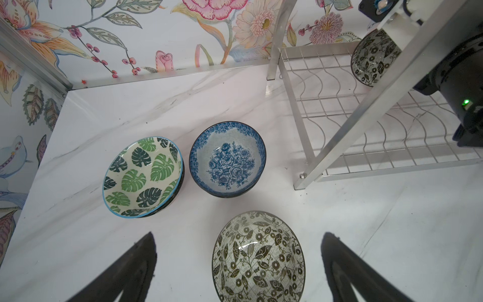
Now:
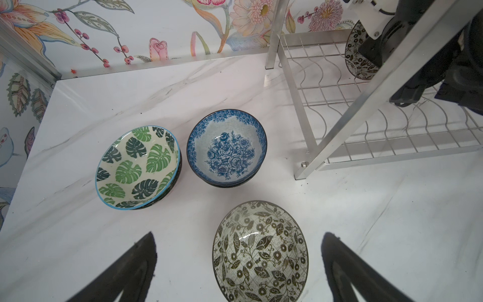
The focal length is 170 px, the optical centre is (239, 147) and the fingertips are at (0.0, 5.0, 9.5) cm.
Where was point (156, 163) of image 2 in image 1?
[159, 172]
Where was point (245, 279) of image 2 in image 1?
[244, 288]
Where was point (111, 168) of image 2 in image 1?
[117, 177]
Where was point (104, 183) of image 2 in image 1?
[110, 191]
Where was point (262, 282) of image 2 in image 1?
[260, 291]
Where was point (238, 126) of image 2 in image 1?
[238, 138]
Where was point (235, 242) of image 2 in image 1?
[234, 251]
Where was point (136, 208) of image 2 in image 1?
[140, 216]
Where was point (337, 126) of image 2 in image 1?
[336, 137]
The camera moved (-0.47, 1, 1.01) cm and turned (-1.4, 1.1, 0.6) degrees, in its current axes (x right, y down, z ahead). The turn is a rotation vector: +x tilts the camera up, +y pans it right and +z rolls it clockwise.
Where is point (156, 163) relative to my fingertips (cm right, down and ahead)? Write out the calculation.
In image 1: (159, 172)
Lens distortion: small
With the camera's turn undone = (159, 172) rotated by (1.4, -1.1, -0.6) degrees = (156, 169)
Disparity in y = 169 - 163 = 6 px, too small to triangulate
Depth by eye ≈ 28.7 cm
Right of the camera = (x - centre x) × depth / focal length = (156 - 239) × 28.7 / 170 = -14.0 cm
Down from the camera = (y - centre y) × depth / focal length = (163 - 147) × 28.7 / 170 = 2.7 cm
From the fingertips = (right, down, depth) - fingertips = (-14.0, 2.7, 28.7) - (0.0, 5.0, 9.5) = (-14.0, -2.3, 19.2) cm
Would closing now pinch that exact spot? no
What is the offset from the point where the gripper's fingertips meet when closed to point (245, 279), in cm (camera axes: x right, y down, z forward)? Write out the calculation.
In image 1: (244, 288)
Lens distortion: small
With the camera's turn undone = (244, 288) rotated by (1.4, -1.1, -0.6) degrees = (242, 281)
Disparity in x = 242 - 245 = -3 px, too small to triangulate
Depth by eye ≈ 21.8 cm
Right of the camera ≈ 0.8 cm
Down from the camera ≈ 15.9 cm
From the fingertips = (right, down, depth) - fingertips = (0.8, 15.9, 21.8) - (0.0, 5.0, 9.5) = (0.8, 10.9, 12.3) cm
Would closing now pinch that exact spot? no
